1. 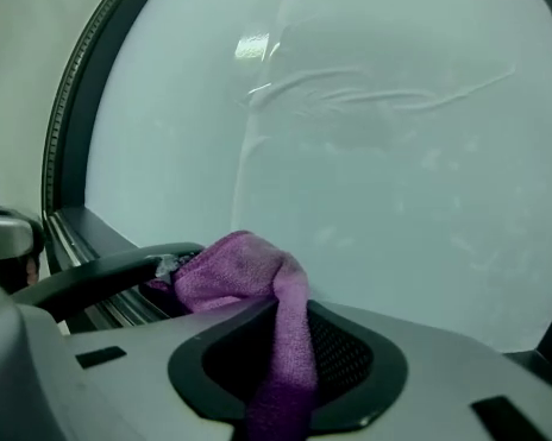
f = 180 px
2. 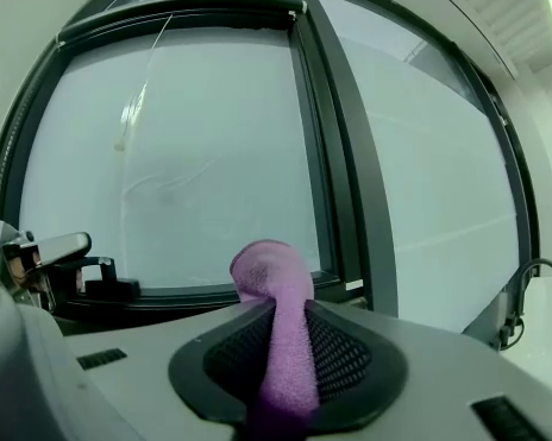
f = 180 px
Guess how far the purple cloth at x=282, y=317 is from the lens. Maybe 102 mm.
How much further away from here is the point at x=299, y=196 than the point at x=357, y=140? 70 mm behind.
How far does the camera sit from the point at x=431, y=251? Roughly 441 mm.
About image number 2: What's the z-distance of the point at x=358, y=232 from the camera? Roughly 289 mm from the viewpoint.
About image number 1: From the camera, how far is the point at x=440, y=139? Roughly 89 mm from the viewpoint.
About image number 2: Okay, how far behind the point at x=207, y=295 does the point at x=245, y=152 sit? The gap is 68 mm.
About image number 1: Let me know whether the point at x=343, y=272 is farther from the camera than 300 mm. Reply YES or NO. NO
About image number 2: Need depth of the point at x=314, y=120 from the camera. 323 mm.
